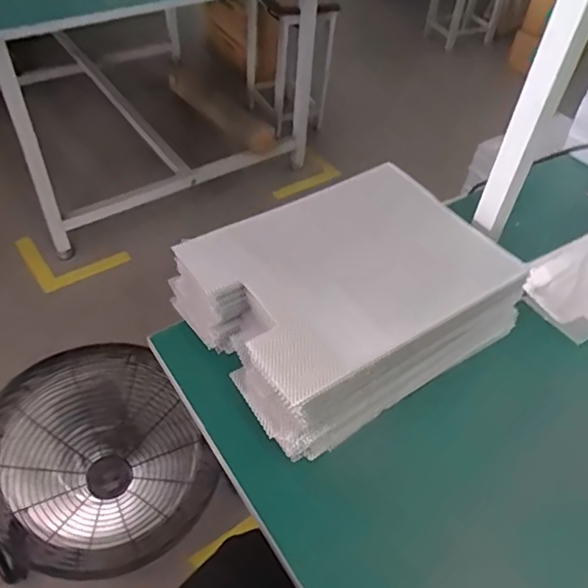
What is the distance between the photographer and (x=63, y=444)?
0.985 metres

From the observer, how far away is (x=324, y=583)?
0.644 meters

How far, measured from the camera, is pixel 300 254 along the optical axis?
663 mm

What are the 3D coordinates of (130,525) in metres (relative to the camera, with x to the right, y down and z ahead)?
(-0.317, 0.448, 1.073)

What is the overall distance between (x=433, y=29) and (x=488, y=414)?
8.054 ft

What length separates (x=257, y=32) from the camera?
2177 millimetres

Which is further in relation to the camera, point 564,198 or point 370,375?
point 564,198

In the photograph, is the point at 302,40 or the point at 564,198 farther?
the point at 302,40

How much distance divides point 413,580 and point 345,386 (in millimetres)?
274

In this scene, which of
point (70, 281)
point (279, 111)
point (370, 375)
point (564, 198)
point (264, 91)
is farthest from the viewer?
point (264, 91)

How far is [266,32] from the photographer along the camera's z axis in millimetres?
2186

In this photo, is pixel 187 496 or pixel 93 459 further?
pixel 187 496

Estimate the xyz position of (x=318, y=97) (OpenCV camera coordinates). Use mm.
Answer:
(84, -681, 1924)

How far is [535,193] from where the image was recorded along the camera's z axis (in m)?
0.957

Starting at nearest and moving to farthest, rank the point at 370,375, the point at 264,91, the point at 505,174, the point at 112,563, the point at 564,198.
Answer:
the point at 370,375 < the point at 505,174 < the point at 564,198 < the point at 112,563 < the point at 264,91

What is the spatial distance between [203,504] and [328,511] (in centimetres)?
55.6

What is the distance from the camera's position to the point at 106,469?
1.002m

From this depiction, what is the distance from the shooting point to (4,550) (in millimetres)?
1099

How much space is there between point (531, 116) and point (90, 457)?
0.887 metres

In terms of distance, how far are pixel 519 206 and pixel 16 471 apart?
0.977 meters

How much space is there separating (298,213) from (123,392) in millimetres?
562

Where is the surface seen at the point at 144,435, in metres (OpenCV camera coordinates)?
(-0.279, 0.265, 1.040)

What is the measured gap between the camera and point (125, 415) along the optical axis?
1.030 m
